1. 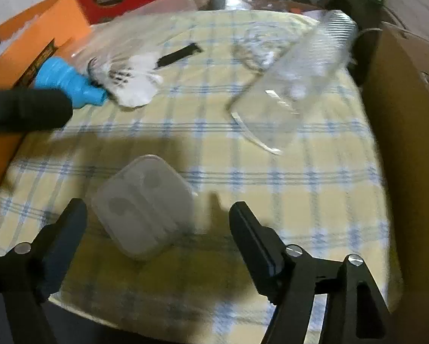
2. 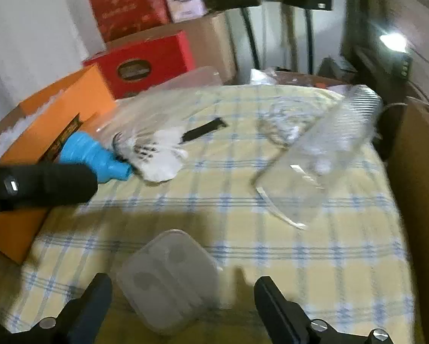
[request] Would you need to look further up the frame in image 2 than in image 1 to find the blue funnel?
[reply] No
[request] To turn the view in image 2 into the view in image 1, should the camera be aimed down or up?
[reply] Down
